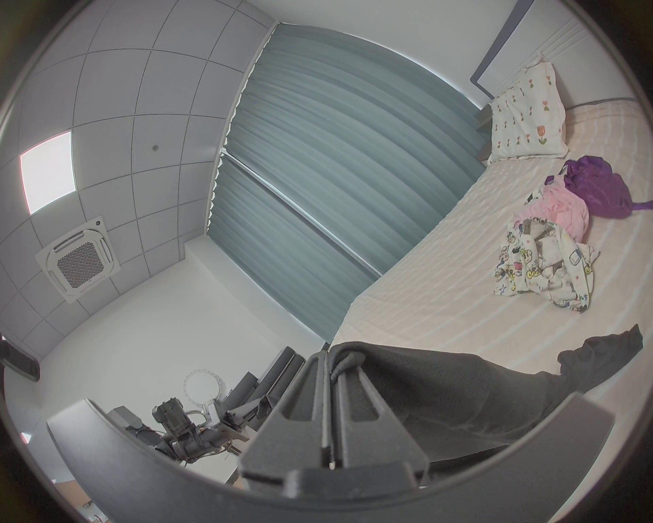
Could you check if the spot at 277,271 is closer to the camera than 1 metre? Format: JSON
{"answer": false}
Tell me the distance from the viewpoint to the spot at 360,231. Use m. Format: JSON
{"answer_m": 1.73}
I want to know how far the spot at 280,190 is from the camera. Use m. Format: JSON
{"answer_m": 1.88}
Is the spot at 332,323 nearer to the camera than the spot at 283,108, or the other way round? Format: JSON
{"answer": "spot at 283,108"}
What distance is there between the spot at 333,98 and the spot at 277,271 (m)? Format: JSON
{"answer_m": 2.16}
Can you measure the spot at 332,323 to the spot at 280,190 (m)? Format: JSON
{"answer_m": 1.90}
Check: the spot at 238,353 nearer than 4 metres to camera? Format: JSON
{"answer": true}
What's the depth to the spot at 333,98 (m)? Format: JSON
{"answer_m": 1.24}
